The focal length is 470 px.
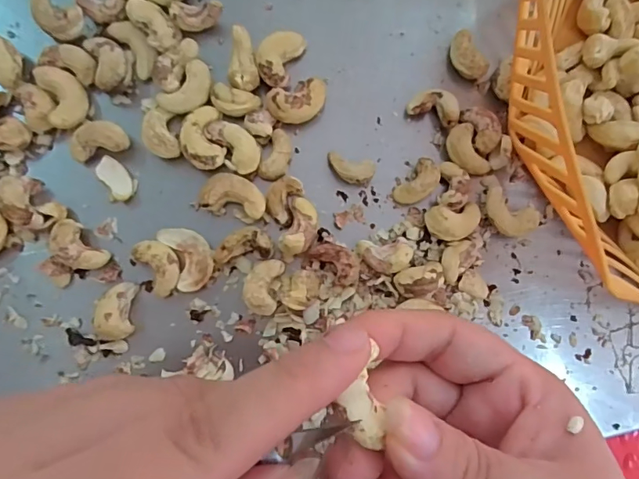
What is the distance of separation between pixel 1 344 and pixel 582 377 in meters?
0.26

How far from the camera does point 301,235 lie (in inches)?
8.05

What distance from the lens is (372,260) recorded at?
0.21 metres

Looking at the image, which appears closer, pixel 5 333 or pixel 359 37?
pixel 5 333

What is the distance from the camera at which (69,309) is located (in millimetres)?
211

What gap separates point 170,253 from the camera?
20.7 centimetres

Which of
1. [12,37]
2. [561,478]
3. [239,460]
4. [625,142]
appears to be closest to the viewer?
[239,460]

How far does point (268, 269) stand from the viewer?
20.8cm

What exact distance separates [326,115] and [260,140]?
3.4 centimetres

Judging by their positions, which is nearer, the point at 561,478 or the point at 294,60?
the point at 561,478

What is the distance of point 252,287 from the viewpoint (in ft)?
0.67

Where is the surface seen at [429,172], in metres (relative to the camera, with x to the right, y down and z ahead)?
(0.050, -0.030, 0.211)

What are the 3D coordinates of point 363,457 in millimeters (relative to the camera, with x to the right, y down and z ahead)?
(11, 52, 108)

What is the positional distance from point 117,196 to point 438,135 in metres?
0.14

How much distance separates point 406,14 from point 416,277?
12.8 centimetres

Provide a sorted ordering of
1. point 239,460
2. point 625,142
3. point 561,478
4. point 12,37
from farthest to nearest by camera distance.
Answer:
point 12,37 → point 625,142 → point 561,478 → point 239,460

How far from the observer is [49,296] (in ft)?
0.69

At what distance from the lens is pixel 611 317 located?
21.5 centimetres

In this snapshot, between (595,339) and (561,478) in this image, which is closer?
(561,478)

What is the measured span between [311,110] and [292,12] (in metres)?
0.05

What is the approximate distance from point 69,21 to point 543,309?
0.24 metres

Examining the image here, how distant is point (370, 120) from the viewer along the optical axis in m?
0.23

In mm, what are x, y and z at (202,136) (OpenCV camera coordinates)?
(-49, -43, 212)
